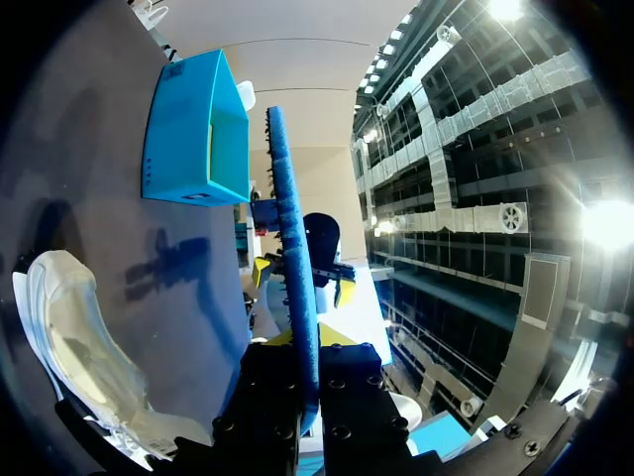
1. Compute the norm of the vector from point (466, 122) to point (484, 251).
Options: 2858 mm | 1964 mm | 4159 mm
2858 mm
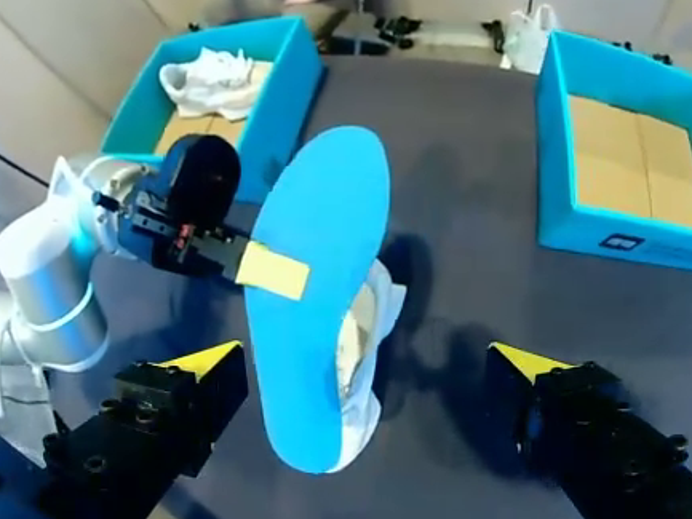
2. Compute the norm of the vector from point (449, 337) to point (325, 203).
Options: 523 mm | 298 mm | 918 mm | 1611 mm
298 mm
